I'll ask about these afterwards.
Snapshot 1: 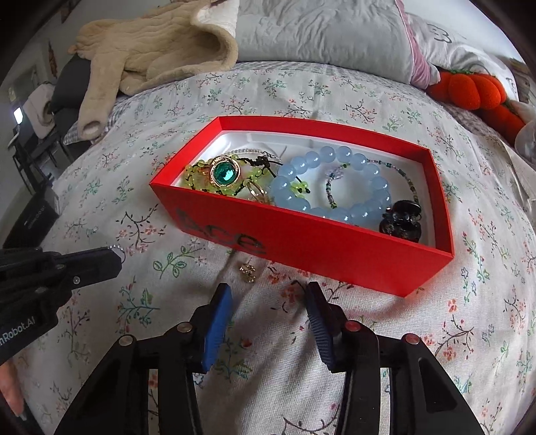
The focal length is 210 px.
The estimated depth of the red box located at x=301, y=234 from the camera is 98mm.
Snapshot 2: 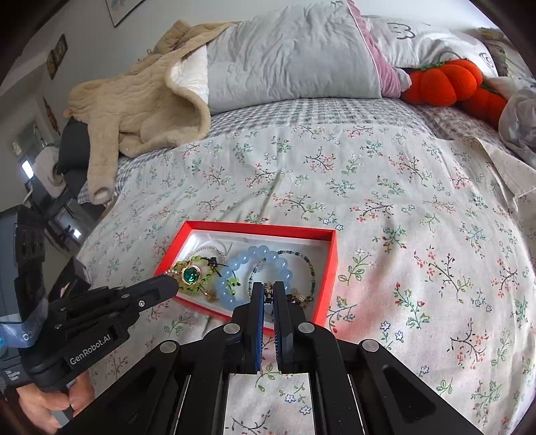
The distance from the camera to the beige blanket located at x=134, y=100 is 648mm.
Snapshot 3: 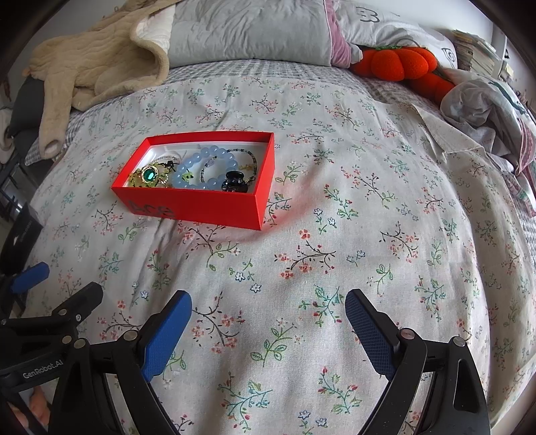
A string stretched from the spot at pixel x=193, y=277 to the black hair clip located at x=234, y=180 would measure 97mm.
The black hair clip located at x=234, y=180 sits 180mm from the camera.
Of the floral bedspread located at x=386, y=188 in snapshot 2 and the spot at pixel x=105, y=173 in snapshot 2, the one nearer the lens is the floral bedspread located at x=386, y=188 in snapshot 2.
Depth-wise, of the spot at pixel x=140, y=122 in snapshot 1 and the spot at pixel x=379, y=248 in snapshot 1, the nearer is the spot at pixel x=379, y=248 in snapshot 1.
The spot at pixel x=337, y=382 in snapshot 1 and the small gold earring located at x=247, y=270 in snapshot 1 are 91mm apart.
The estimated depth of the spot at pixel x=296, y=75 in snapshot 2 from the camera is 472mm.
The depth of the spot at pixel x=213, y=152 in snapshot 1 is 155mm.
